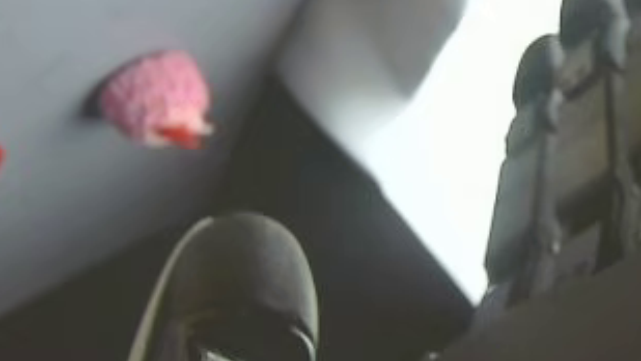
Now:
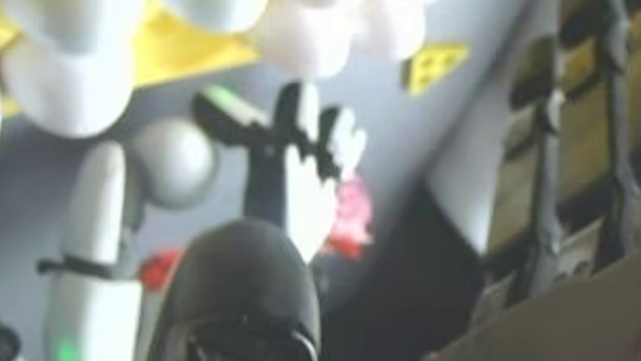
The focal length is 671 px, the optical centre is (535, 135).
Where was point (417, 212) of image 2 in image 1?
[267, 102]
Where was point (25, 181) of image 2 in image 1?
out of view
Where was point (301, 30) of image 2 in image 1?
out of view
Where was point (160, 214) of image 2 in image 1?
out of view
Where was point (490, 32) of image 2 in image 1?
out of view
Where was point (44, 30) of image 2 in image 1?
out of view
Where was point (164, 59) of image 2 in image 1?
out of view
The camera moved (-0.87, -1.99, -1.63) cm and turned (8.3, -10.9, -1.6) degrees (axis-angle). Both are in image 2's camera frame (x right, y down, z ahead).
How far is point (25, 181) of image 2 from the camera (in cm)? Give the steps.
In image 1: out of view, so can't triangulate
Depth ≈ 28.3 cm
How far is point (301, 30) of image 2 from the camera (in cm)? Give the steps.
In image 1: out of view, so can't triangulate
Depth ≈ 25.7 cm
